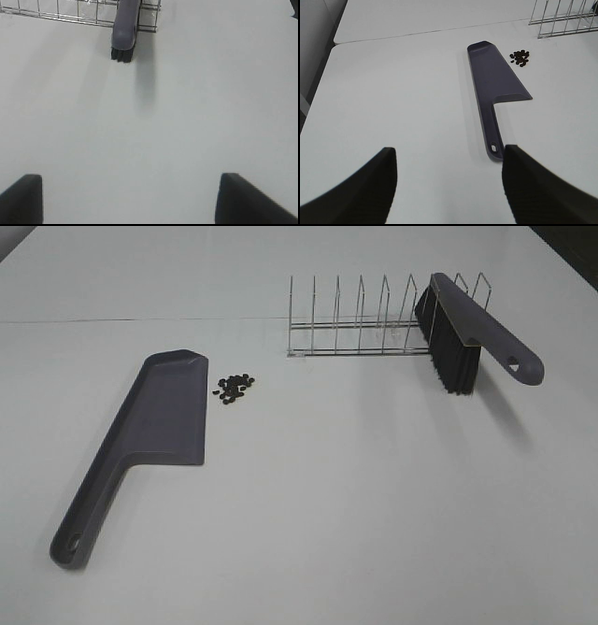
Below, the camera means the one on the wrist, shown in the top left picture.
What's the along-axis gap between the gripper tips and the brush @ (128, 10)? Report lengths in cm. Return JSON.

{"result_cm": 38.5}

